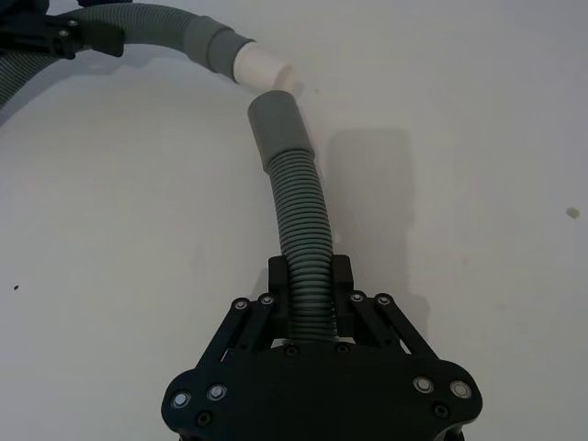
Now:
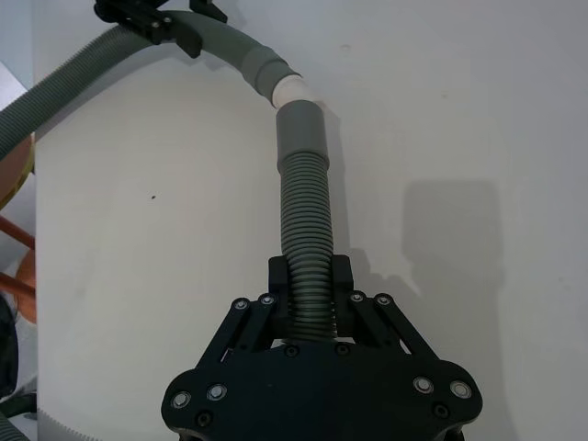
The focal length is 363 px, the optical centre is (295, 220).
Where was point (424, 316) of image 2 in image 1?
hidden
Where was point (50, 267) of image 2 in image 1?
out of view
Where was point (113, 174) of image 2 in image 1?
out of view
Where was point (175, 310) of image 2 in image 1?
[51, 428]
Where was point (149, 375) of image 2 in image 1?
out of view
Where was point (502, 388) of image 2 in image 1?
hidden
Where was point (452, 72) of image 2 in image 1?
[309, 64]
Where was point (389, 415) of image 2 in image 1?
on the gripper
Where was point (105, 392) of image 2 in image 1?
out of view
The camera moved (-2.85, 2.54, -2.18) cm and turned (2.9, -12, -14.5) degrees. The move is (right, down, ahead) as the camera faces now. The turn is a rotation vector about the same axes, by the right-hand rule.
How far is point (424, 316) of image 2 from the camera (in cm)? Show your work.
In image 1: hidden, so can't triangulate
Depth by eye ≈ 17.9 cm
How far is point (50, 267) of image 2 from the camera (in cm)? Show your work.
In image 1: out of view, so can't triangulate
Depth by eye ≈ 22.9 cm
